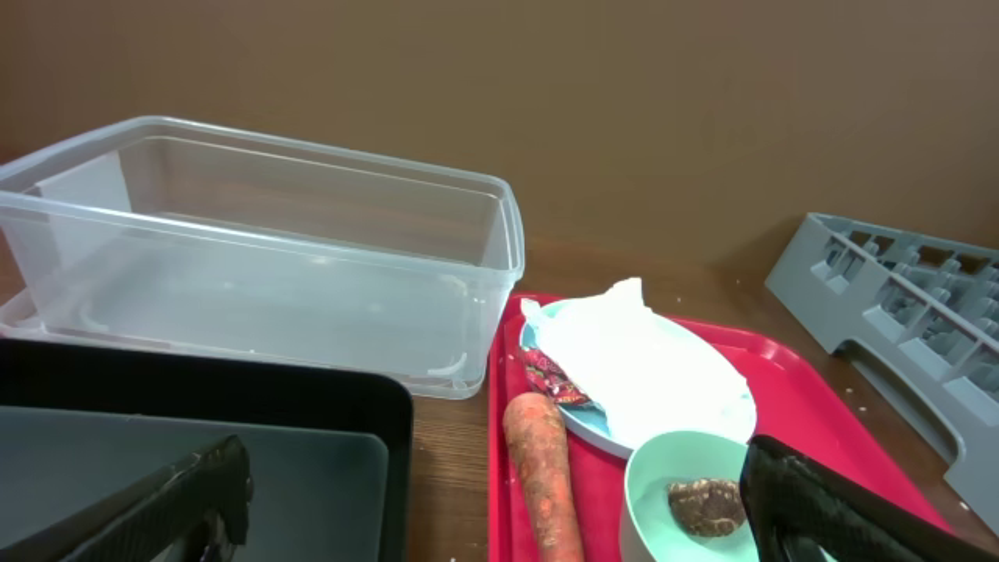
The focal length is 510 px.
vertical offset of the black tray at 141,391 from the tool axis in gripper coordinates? down: 4 inches
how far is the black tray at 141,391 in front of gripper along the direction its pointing approximately 6 inches
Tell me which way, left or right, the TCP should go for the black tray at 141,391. left
